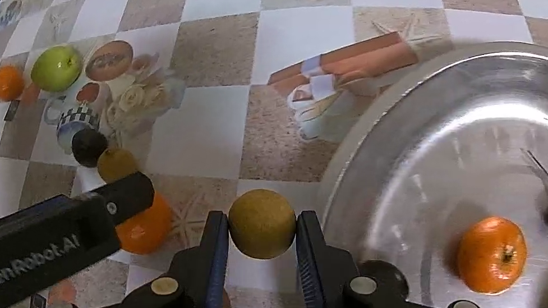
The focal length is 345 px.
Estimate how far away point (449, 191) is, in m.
0.166
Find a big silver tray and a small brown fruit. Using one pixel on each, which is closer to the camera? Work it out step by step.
Big silver tray: pixel (446, 107), depth: about 17.1 cm
Small brown fruit: pixel (261, 223), depth: about 11.8 cm
Compare the depths: 11.8 < 17.1
Closer: small brown fruit
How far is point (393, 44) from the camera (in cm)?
20.7
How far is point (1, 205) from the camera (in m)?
0.253
